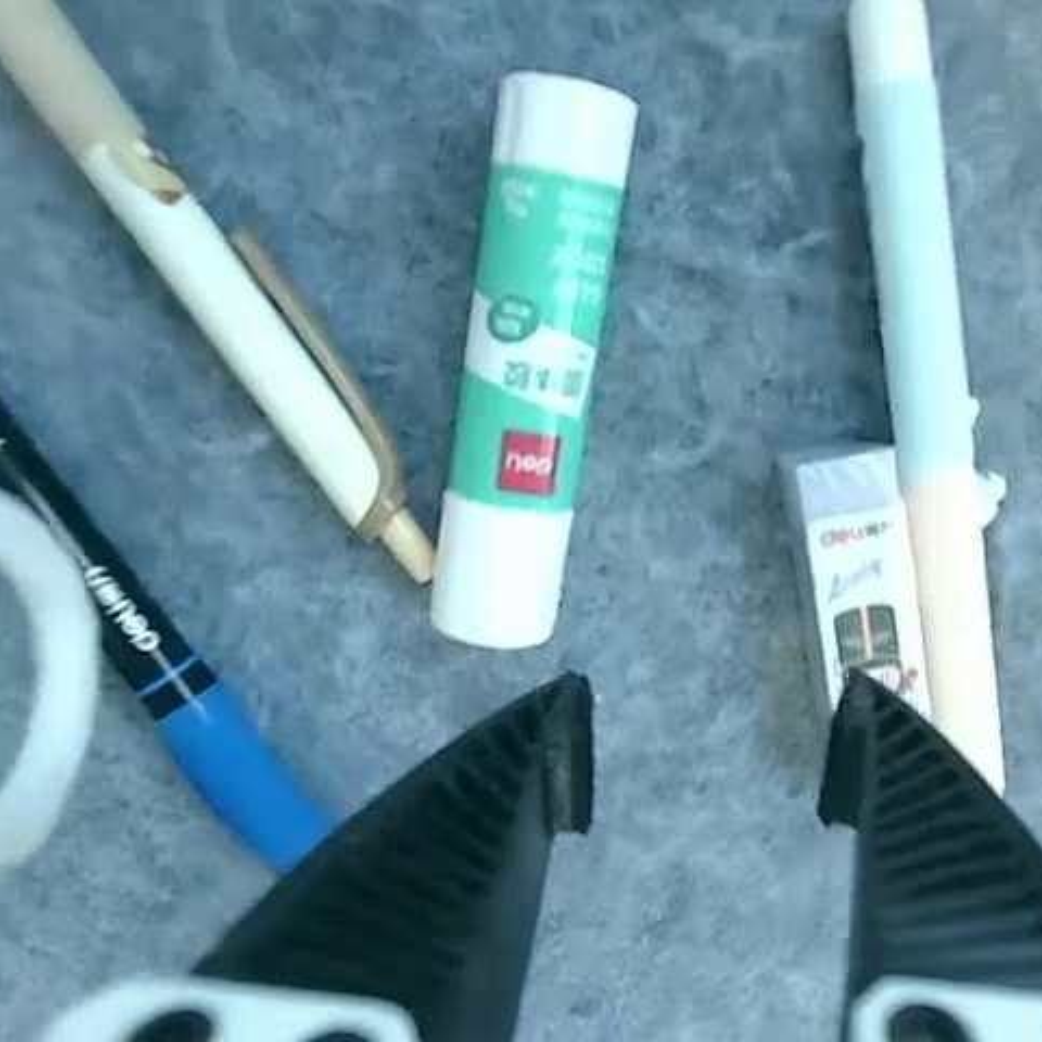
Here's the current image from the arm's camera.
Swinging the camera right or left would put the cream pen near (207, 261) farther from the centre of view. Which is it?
right
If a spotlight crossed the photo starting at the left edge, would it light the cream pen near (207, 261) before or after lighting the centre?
before
